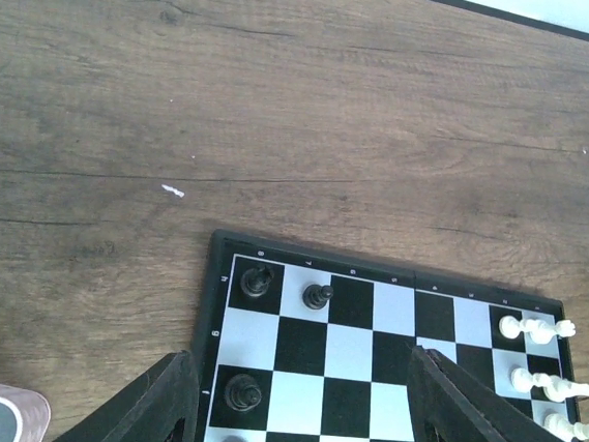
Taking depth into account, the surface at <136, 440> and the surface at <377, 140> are 12 inches apart.
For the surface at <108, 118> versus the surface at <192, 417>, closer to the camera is the surface at <192, 417>.
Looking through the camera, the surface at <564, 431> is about 11 inches away.
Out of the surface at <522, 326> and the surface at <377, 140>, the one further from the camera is the surface at <377, 140>.
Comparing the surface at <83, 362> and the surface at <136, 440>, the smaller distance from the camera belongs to the surface at <136, 440>.
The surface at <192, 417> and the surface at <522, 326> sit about 10 inches from each other.
